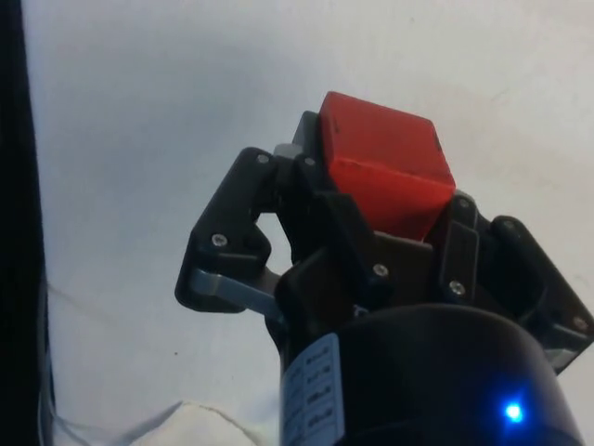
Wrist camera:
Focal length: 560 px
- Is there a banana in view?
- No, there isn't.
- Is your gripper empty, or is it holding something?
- My gripper is holding something between its fingers.
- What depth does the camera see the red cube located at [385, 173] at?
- 18.3 centimetres
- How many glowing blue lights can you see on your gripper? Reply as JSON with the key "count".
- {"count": 1}
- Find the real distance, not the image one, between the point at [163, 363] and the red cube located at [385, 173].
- 46.3 centimetres
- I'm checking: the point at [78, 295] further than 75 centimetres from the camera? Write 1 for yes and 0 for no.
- 0
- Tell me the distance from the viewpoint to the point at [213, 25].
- 34.9 centimetres
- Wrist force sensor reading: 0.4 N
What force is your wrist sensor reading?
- My wrist force sensor is reading 0.4 N.
